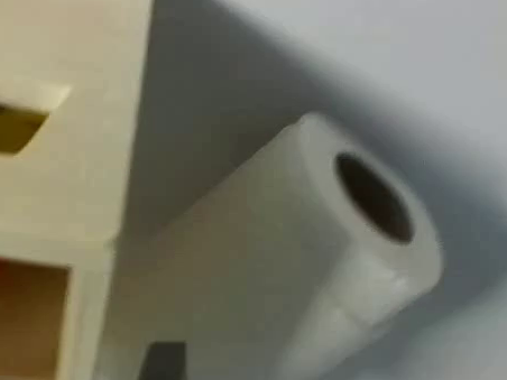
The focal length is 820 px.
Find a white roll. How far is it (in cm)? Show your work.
Position in the image: (248, 269)
Opposite edges: (190, 206), (319, 377)
Apparent size = sqrt((319 - 190)^2 + (377 - 206)^2) = 214 px
Real size: about 8.6 cm
Distance = focal length * real size / apparent size = 820 * 8.6 / 214 = 33.0 cm
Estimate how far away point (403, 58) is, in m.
0.314
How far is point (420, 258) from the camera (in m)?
0.315
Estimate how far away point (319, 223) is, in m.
0.288
